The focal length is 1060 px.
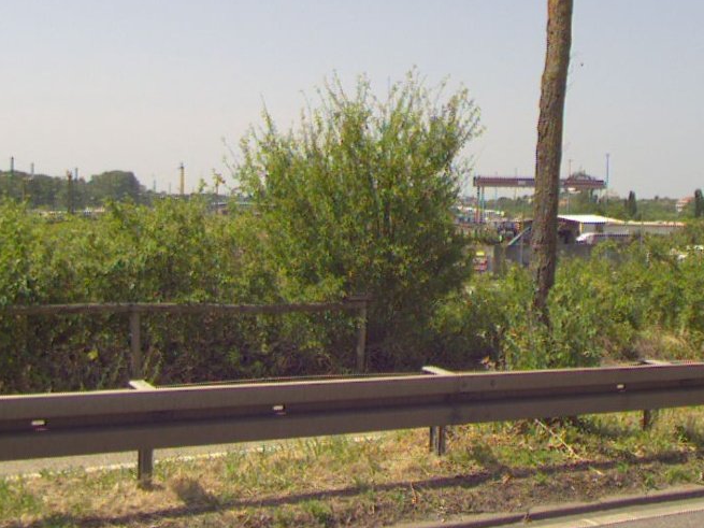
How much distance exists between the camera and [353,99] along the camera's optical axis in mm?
10722

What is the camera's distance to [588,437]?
23.9 ft

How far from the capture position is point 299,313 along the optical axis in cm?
1098

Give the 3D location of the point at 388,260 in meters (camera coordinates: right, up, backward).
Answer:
(0.36, 0.03, -10.73)

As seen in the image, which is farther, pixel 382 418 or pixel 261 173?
pixel 261 173

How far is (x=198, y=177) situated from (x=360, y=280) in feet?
6.55

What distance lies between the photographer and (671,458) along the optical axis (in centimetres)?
726

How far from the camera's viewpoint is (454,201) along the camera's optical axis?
11.4 m

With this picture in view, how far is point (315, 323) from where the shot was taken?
1211 centimetres

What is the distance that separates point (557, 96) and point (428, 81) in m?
3.20

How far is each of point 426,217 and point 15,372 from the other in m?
4.54

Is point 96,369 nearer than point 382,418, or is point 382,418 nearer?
point 382,418

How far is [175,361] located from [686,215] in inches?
406

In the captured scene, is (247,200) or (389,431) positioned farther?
(247,200)

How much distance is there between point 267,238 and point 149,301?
5.72ft

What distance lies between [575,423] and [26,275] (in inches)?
173

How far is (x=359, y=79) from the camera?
10679mm

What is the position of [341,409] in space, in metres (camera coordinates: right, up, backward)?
(-0.07, -0.79, -6.03)

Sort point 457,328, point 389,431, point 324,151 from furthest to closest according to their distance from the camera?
point 457,328 > point 324,151 > point 389,431

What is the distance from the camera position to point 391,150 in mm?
10792

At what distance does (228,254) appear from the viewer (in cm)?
1170

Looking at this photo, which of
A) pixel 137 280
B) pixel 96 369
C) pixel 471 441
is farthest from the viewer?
pixel 137 280

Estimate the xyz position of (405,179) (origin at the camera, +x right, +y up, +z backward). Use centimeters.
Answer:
(56, 86, -1124)
